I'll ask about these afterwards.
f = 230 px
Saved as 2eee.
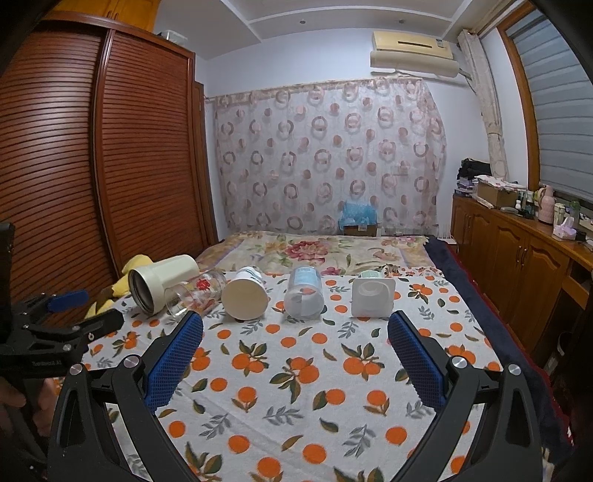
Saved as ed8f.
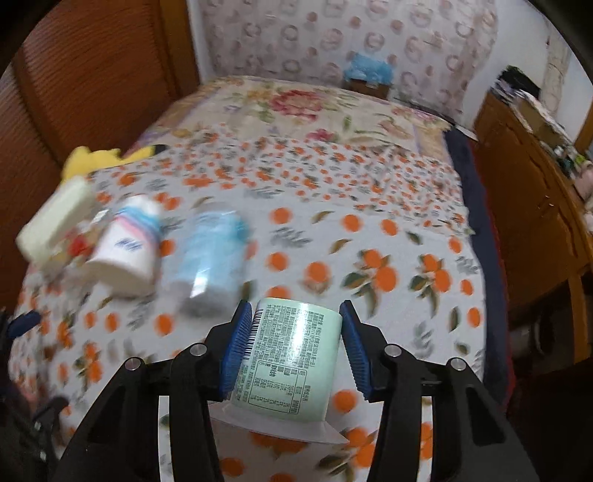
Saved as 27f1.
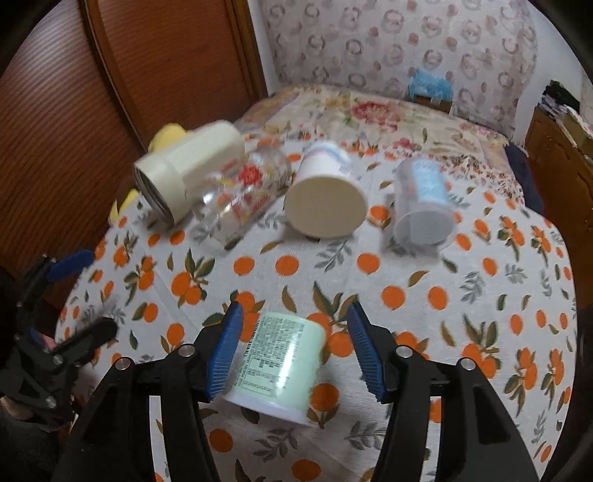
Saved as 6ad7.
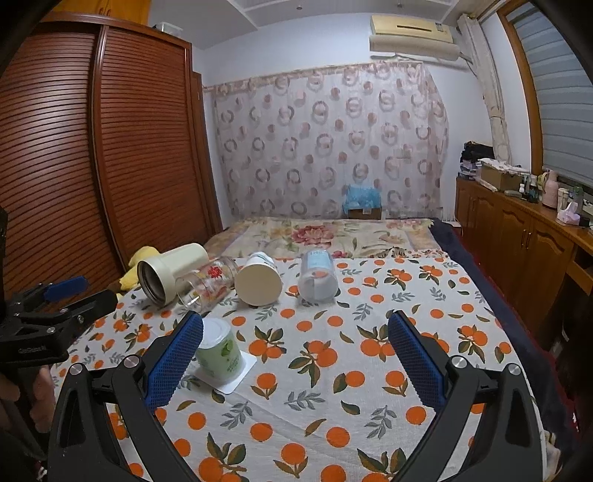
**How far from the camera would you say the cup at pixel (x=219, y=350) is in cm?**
I'd say 20.0cm.

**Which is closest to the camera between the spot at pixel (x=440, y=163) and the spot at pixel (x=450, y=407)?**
The spot at pixel (x=450, y=407) sits closer.

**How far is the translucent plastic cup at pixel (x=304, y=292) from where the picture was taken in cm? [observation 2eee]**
I'd say 32.1cm.

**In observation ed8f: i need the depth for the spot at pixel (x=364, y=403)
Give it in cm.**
Maybe 15.0cm.

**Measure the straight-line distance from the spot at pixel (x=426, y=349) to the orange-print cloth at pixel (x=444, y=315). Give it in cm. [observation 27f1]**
Estimated: 3.4cm.

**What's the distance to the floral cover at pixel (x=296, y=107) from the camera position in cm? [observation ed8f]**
87.1cm from the camera.

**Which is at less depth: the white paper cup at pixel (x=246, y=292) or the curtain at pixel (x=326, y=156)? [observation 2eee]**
The white paper cup is nearer the lens.

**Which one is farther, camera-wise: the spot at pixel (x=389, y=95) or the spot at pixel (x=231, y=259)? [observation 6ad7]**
The spot at pixel (x=389, y=95) is further away.

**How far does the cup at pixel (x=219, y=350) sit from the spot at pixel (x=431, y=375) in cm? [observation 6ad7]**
It comes to 19.3cm.

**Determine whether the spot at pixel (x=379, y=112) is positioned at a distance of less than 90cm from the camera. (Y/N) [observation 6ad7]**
N.

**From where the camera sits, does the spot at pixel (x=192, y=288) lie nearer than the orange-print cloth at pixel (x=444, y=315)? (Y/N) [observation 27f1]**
N.

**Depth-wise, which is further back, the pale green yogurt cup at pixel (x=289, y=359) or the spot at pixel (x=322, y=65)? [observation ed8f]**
I'd go with the spot at pixel (x=322, y=65).

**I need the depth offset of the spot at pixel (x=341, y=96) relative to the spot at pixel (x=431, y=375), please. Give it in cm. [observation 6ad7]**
Around 167.5cm deeper.

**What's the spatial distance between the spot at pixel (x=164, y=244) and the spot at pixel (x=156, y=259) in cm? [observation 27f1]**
My estimate is 2.2cm.

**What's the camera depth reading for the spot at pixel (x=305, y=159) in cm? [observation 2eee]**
Estimated at 207.2cm.

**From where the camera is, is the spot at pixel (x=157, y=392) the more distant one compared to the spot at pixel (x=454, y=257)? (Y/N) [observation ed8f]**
N.

